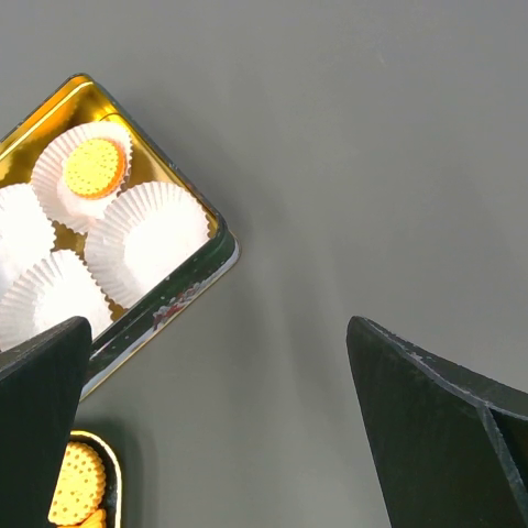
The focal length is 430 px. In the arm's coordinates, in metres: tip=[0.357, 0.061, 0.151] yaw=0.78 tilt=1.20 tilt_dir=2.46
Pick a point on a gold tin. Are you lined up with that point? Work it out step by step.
Gold tin: at (152, 319)
Going straight down, the gripper lands at: (275, 362)
Error right in the image ~ -0.074 m
Error up in the image ~ 0.026 m
Image right, in the arm's axes = (cos(yaw), sin(yaw)) = (cos(0.78), sin(0.78)) = (0.711, 0.703)
Image up, in the arm's axes = (-sin(yaw), cos(yaw)) = (-0.703, 0.711)
Move = error right * image right + error up * image up = -0.074 * (0.711, 0.703) + 0.026 * (-0.703, 0.711) = (-0.071, -0.034) m
New position = tip + move = (0.357, 0.061) + (-0.071, -0.034) = (0.286, 0.027) m
Distance to move = sqrt((-0.071)**2 + (-0.034)**2) = 0.079 m
Lined up (within 0.02 m)? 0.079 >= 0.02, so no
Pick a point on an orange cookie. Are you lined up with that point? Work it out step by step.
Orange cookie: at (92, 168)
Going straight down, the gripper lands at: (275, 362)
Error right in the image ~ -0.130 m
Error up in the image ~ 0.143 m
Image right, in the arm's axes = (cos(yaw), sin(yaw)) = (cos(0.78), sin(0.78)) = (0.711, 0.703)
Image up, in the arm's axes = (-sin(yaw), cos(yaw)) = (-0.703, 0.711)
Move = error right * image right + error up * image up = -0.130 * (0.711, 0.703) + 0.143 * (-0.703, 0.711) = (-0.193, 0.010) m
New position = tip + move = (0.357, 0.061) + (-0.193, 0.010) = (0.164, 0.071) m
Distance to move = sqrt((-0.193)**2 + 0.010**2) = 0.193 m
Lined up (within 0.02 m)? 0.193 >= 0.02, so no
